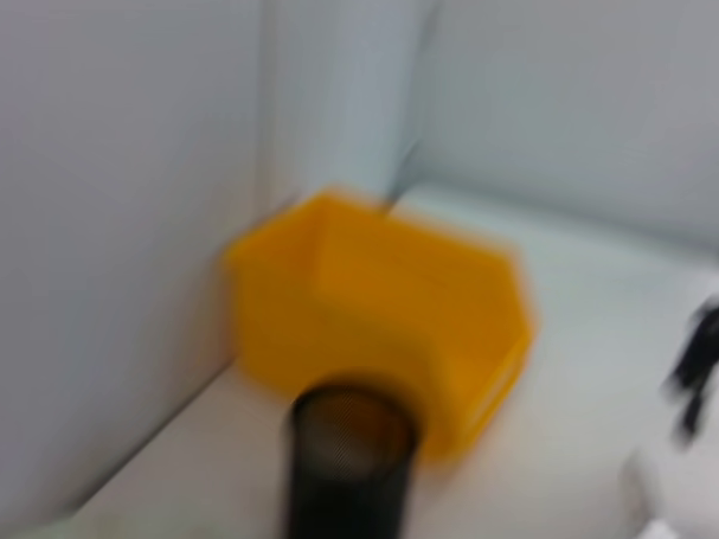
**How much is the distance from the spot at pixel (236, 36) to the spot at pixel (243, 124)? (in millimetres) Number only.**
68

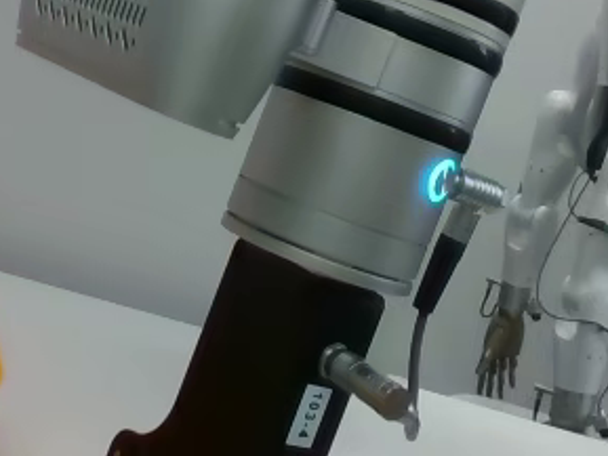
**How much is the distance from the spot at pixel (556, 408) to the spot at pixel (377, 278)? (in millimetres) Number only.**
1634

